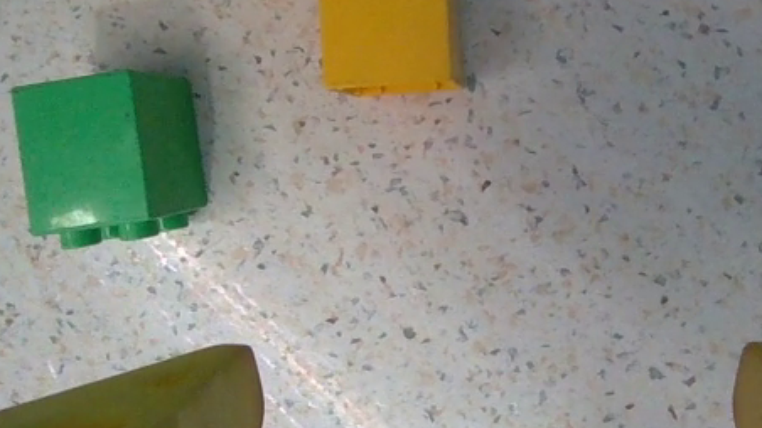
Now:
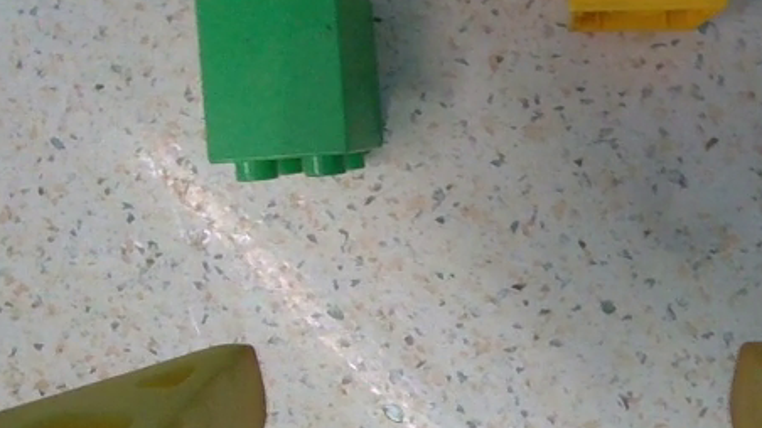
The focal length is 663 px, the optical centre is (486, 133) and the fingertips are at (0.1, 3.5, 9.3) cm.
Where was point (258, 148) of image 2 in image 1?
[75, 220]
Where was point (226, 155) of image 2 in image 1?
[48, 228]
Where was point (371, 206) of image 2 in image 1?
[201, 258]
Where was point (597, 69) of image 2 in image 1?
[385, 128]
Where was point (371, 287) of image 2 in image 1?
[206, 329]
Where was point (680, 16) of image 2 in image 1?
[443, 79]
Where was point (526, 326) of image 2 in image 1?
[341, 354]
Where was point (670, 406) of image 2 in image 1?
[468, 416]
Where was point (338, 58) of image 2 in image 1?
[137, 139]
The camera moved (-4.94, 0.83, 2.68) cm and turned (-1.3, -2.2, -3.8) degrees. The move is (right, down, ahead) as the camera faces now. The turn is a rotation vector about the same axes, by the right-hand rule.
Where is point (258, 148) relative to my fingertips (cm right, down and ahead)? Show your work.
In image 1: (75, 220)
Lens distortion: small
Without the rotation = (75, 220) rotated by (1.3, 2.2, 3.8) degrees = (106, 177)
Disparity in x = 106 - 258 = -152 px
Pixels from centre = 106 - 486 = -380 px
Depth = (focal length × move right - pixels from centre × move ahead) / disparity = (663 × (-4.94) - (-380) × 2.68) / (-152) = (-3275.22 - (-1018.4)) / (-152) = -2256.82 / (-152) = 14.8 cm
Right of the camera = (x - centre x) × depth / focal length = (258 - 486) × 14.8 / 663 = -5.1 cm
Down from the camera = (y - centre y) × depth / focal length = (148 - 133) × 14.8 / 663 = 0.3 cm
From the fingertips = (right, down, depth) - fingertips = (-5.1, 0.3, 14.8) - (0.1, 3.5, 9.3) = (-5.2, -3.2, 5.5) cm
Is that point where the fingertips would close? no
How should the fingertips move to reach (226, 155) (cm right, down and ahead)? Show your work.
In image 1: (48, 228)
Lens distortion: small
Without the rotation = (48, 228) rotated by (1.3, 2.2, 3.8) degrees = (80, 183)
Disparity in x = 80 - 226 = -146 px
Pixels from centre = 80 - 486 = -406 px
Depth = (focal length × move right - pixels from centre × move ahead) / disparity = (663 × (-4.94) - (-406) × 2.68) / (-146) = (-3275.22 - (-1088.08)) / (-146) = -2187.14 / (-146) = 15.0 cm
Right of the camera = (x - centre x) × depth / focal length = (226 - 486) × 15.0 / 663 = -5.9 cm
Down from the camera = (y - centre y) × depth / focal length = (155 - 133) × 15.0 / 663 = 0.5 cm
From the fingertips = (right, down, depth) - fingertips = (-5.9, 0.5, 15.0) - (0.1, 3.5, 9.3) = (-6.0, -3.0, 5.7) cm
Is that point where the fingertips would close? no
